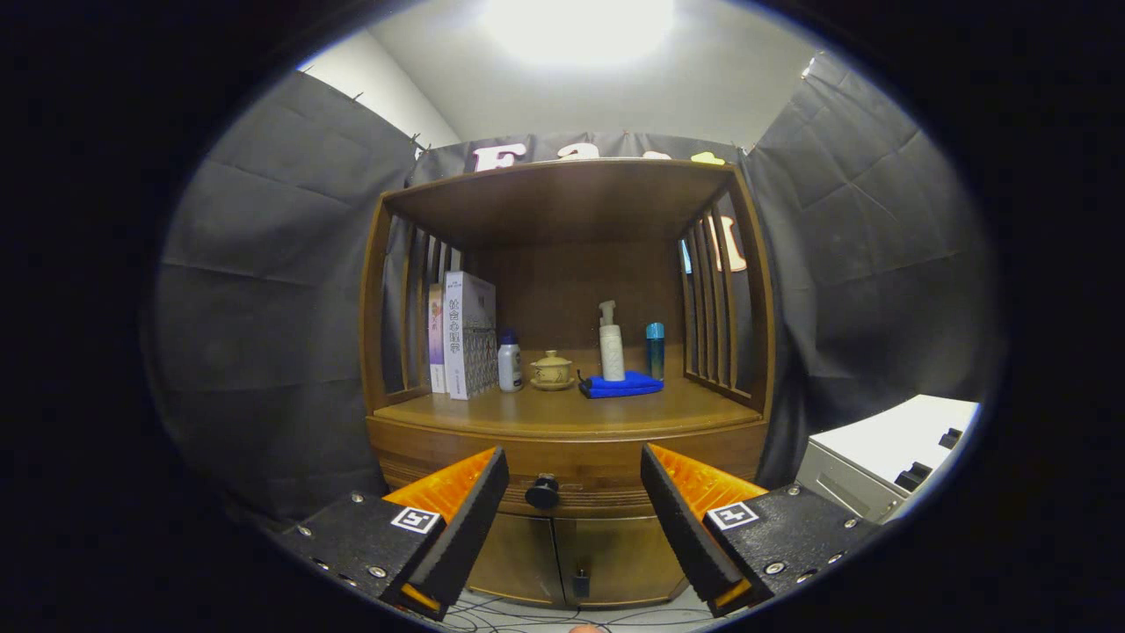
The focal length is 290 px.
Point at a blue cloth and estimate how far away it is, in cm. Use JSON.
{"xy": [621, 385], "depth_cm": 47.5}
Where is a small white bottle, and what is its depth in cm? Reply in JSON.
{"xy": [510, 362], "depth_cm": 52.2}
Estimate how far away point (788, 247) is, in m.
0.901
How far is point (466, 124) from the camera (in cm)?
196.1
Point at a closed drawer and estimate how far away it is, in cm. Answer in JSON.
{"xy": [606, 475], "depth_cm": 28.6}
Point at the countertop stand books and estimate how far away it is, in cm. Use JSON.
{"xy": [461, 338], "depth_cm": 45.4}
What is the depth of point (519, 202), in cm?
43.2
